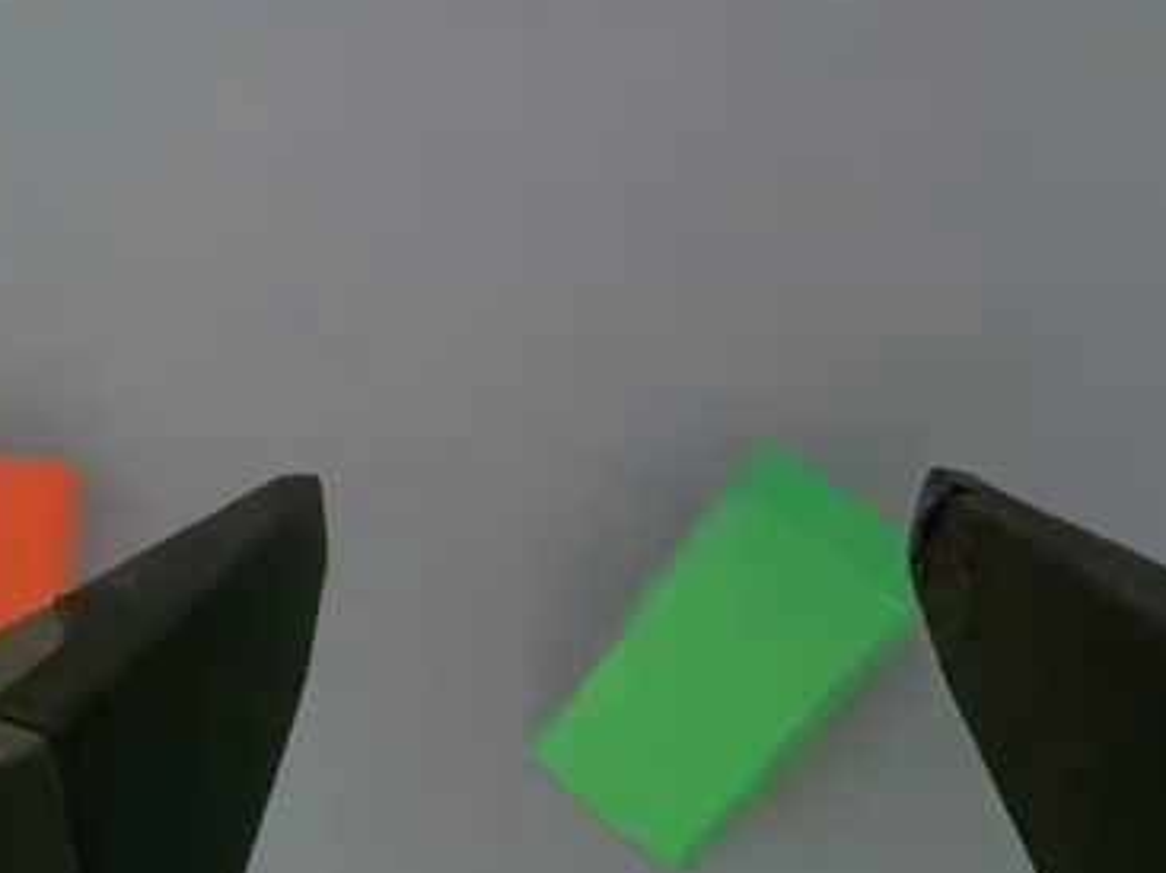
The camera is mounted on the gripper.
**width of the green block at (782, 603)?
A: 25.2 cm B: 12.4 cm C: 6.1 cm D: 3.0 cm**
D

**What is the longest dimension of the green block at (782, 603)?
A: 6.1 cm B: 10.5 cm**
A

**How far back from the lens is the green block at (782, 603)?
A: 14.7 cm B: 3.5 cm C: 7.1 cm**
A

